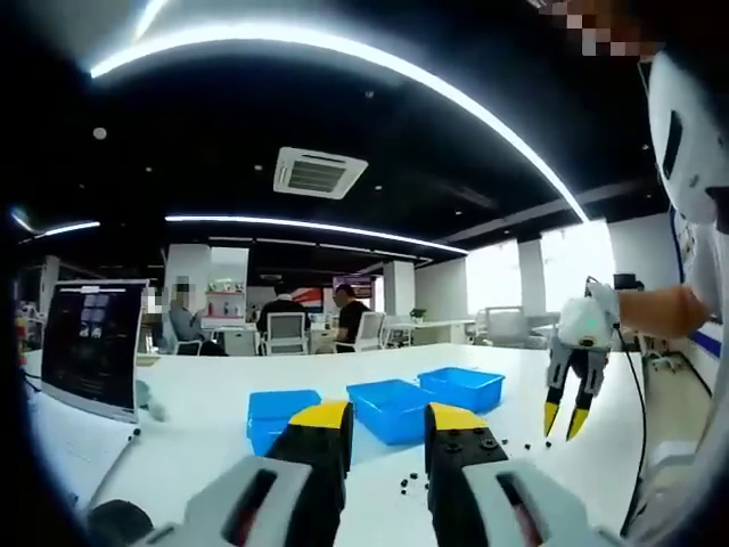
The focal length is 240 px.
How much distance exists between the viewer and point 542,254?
386.1 cm

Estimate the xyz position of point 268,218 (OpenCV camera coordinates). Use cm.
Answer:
(-179.6, -121.2, 336.7)

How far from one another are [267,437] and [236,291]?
12.874ft

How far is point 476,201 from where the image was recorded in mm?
3345

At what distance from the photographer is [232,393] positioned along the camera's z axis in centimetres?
45.9

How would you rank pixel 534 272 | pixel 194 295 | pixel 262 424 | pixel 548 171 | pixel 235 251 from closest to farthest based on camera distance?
1. pixel 262 424
2. pixel 548 171
3. pixel 194 295
4. pixel 235 251
5. pixel 534 272

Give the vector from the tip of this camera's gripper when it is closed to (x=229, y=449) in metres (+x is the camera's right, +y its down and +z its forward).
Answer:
(-0.209, 0.164, 0.108)

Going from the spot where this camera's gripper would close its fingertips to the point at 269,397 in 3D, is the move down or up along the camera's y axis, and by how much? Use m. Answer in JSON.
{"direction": "down", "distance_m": 0.127}

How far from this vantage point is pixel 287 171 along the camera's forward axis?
7.264ft

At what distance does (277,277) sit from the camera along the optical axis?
484.0 centimetres

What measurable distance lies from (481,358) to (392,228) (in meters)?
3.83

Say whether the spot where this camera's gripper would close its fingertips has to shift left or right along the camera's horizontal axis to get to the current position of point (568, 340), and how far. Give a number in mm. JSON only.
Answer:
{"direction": "right", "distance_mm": 226}

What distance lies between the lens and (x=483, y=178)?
8.953 ft

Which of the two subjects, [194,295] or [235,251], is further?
[235,251]

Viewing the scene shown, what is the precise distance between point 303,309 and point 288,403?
8.131 feet

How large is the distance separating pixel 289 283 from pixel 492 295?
4.25m

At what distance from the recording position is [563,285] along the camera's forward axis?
11.509 ft

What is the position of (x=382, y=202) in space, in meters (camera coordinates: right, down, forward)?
(0.006, -1.385, 3.418)

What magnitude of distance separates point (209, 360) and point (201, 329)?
1829mm

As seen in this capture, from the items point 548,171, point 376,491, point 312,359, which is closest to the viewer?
point 376,491

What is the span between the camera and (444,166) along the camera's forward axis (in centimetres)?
256.0

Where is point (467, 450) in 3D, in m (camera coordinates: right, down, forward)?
(0.030, 0.055, 0.068)

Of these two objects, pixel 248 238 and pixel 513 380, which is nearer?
pixel 513 380

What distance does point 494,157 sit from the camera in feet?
7.47

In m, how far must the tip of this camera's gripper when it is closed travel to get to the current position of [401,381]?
0.37

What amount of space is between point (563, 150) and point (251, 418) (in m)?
3.36

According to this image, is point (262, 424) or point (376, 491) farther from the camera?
point (262, 424)
